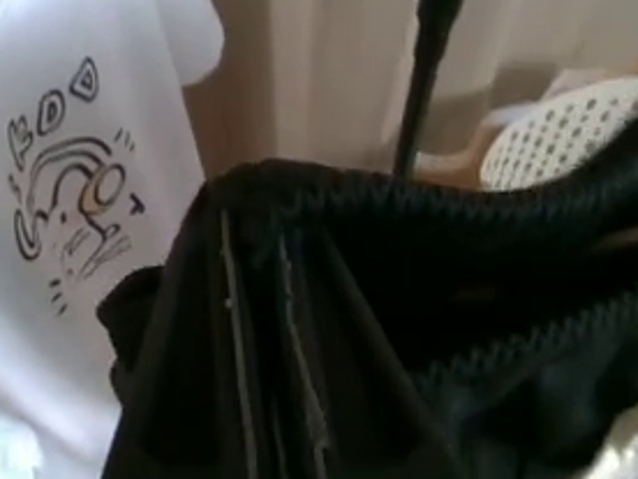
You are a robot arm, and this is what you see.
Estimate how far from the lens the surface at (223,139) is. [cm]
The depth is 113.0 centimeters.

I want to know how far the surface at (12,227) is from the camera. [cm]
The depth is 47.7 centimeters.

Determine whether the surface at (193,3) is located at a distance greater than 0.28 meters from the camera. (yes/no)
Yes

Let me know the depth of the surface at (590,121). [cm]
126.9 centimeters from the camera.

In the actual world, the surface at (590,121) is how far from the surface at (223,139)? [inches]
22.7 inches

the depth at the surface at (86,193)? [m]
Approximately 0.624 meters.

